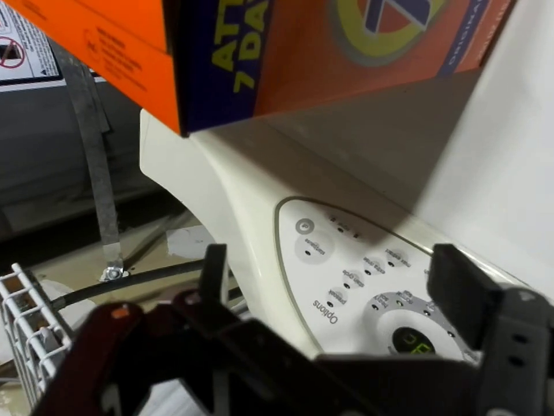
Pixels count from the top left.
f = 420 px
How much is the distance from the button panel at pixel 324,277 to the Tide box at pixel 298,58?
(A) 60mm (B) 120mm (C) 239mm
C
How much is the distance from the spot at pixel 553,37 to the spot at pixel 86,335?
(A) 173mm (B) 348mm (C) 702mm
B
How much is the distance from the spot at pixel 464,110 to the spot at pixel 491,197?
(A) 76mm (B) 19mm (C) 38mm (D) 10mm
A
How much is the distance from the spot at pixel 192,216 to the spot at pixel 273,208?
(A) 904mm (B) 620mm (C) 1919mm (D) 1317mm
B
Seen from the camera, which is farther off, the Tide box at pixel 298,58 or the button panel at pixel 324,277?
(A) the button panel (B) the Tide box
A
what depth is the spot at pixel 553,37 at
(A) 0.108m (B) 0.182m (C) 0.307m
C
